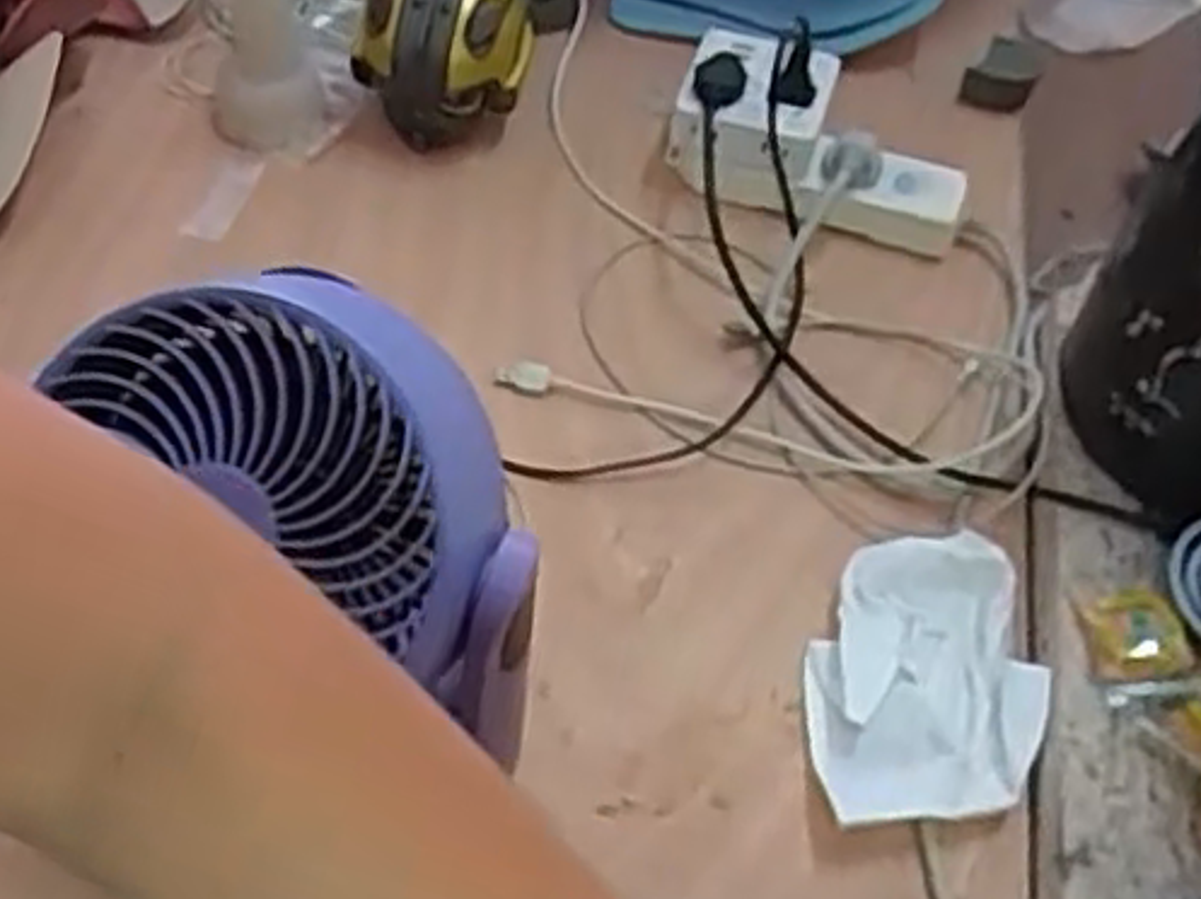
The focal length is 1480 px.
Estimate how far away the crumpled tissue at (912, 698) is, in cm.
67.1
